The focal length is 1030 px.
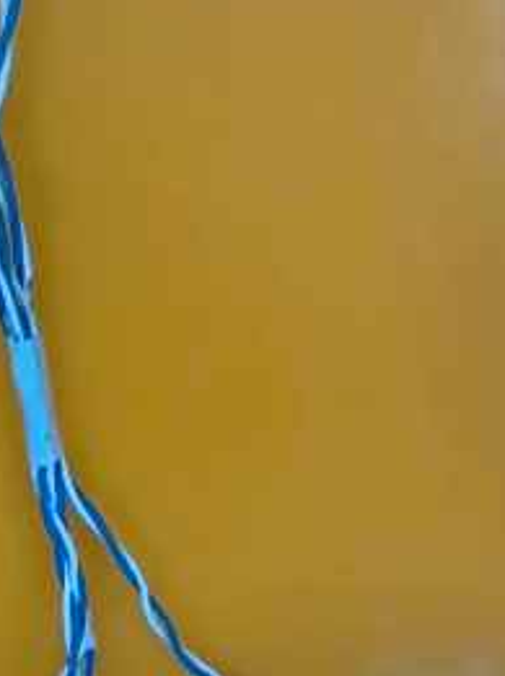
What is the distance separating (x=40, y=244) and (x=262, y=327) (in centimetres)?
3.4

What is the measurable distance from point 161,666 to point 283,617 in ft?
0.070

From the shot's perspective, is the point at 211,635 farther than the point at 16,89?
Yes

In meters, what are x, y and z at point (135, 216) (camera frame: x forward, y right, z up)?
(0.144, -0.016, 0.017)

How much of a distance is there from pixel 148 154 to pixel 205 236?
0.54 inches

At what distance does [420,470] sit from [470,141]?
48mm

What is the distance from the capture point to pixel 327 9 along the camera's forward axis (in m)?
0.143

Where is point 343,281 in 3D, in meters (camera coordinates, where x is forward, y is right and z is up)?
(0.151, 0.012, 0.008)

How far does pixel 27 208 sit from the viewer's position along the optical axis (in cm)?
14.1

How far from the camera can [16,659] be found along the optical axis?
0.157 metres

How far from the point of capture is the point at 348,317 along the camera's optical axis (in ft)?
0.502

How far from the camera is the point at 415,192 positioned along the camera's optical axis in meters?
0.150

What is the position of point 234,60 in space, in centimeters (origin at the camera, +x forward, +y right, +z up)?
(14.2, -0.3, 3.6)

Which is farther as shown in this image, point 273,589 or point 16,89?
point 273,589

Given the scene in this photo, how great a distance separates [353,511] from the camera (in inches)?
6.32

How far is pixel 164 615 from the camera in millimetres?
158

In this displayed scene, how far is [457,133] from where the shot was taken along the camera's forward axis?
14.9 centimetres

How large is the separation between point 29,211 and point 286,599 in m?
0.072

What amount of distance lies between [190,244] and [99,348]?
0.064 ft

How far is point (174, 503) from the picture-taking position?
15.5 centimetres
